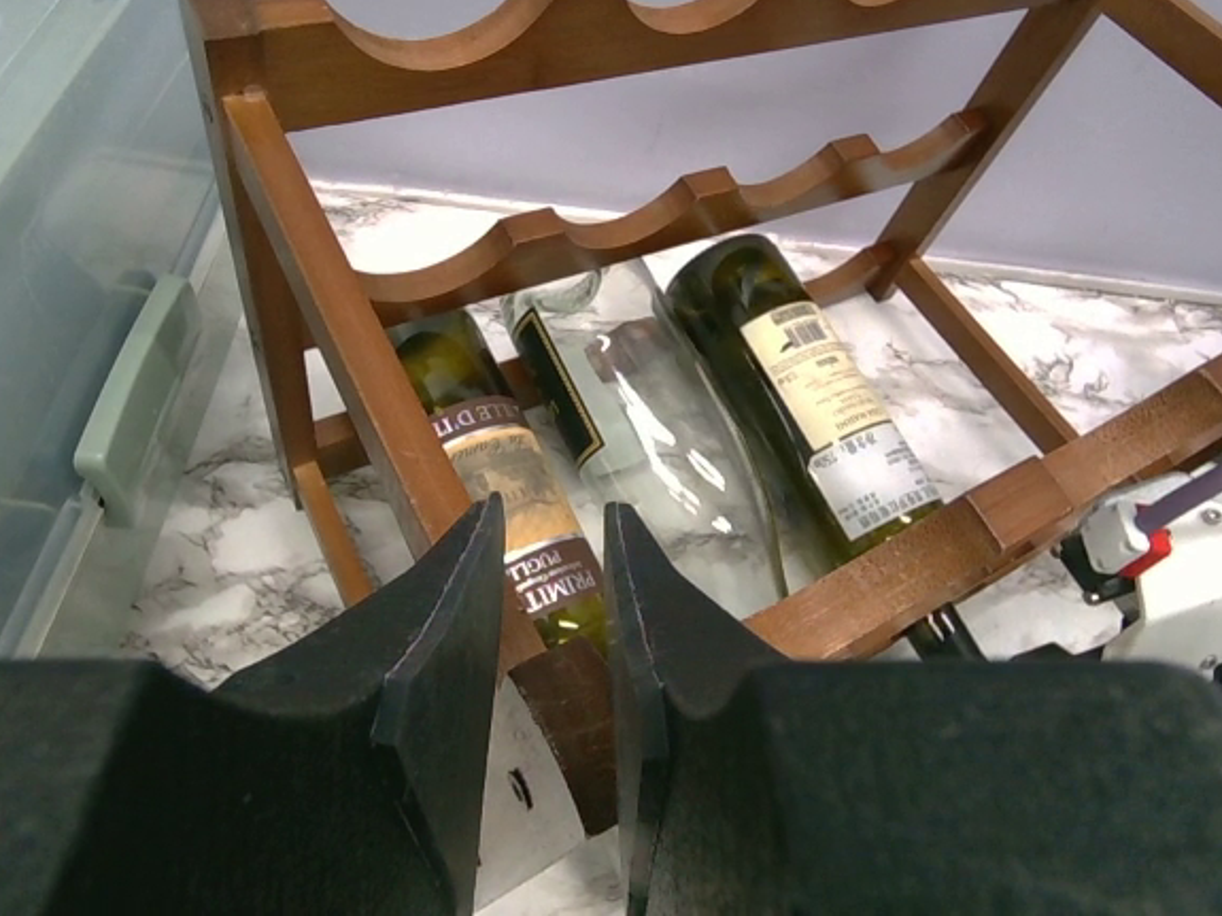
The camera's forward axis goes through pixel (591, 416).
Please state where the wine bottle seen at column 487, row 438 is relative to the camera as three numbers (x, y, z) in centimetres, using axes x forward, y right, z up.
(36.8, -4.6, -1.0)
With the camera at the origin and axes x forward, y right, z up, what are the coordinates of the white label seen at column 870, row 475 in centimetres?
(41.4, 13.9, -2.9)
